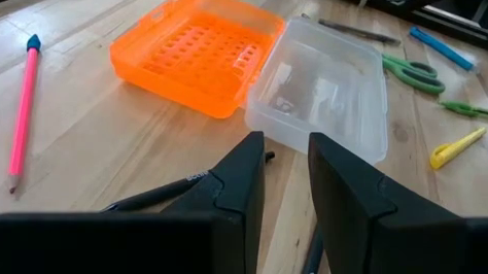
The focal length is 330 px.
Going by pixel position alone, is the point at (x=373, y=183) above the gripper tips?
No.
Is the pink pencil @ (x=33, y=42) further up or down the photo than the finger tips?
The pink pencil @ (x=33, y=42) is further up in the photo.
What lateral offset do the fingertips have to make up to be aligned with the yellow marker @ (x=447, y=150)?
Should be 19.2 centimetres right.
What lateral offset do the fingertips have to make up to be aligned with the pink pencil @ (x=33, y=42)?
Should be 23.0 centimetres left.
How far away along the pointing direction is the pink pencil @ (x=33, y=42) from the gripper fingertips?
21.7 centimetres ahead.
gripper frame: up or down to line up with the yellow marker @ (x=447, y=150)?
The gripper should go down.
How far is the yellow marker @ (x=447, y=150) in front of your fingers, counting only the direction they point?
I'd say 22.1 centimetres.
